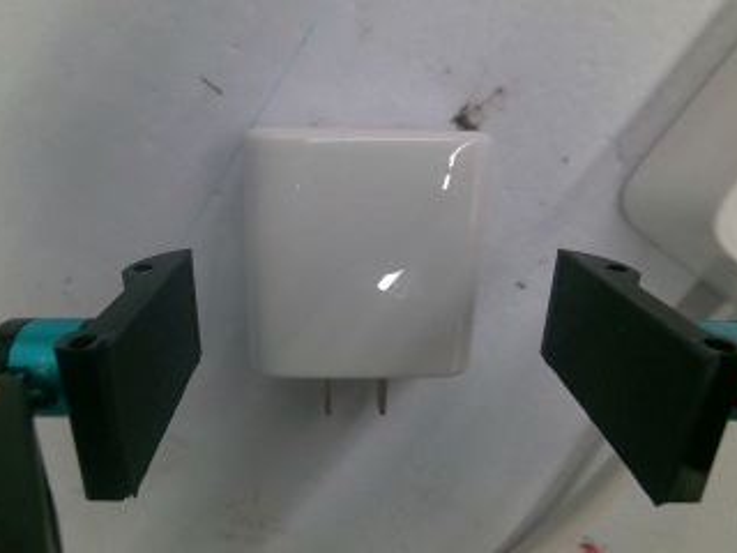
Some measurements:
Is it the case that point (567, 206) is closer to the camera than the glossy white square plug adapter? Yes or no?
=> No.
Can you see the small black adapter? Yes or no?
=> No.
